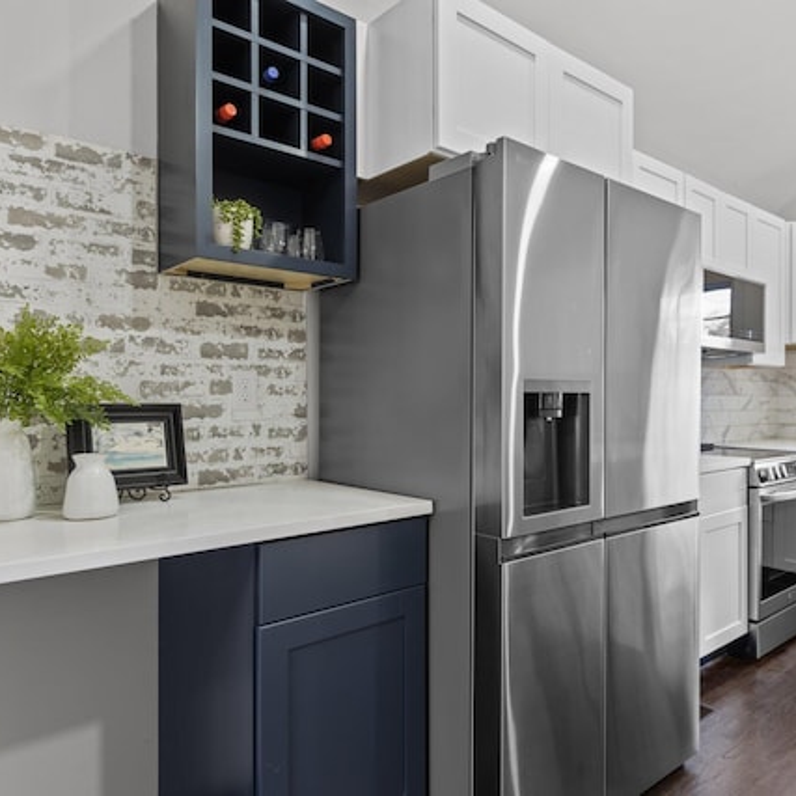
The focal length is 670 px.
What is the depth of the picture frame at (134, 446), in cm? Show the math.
Edge pixels: (66, 449), (185, 449)
True size ≈ 32.7 cm
Size in pixels = 185 - 66 = 119 px
Distance from the camera = focal length × true size / size in pixels = 670 × 32.7 / 119 = 184.1 cm
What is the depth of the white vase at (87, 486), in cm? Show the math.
Edge pixels: (90, 452), (90, 520)
True size ≈ 15.7 cm
Size in pixels = 520 - 452 = 68 px
Distance from the camera = focal length × true size / size in pixels = 670 × 15.7 / 68 = 154.7 cm
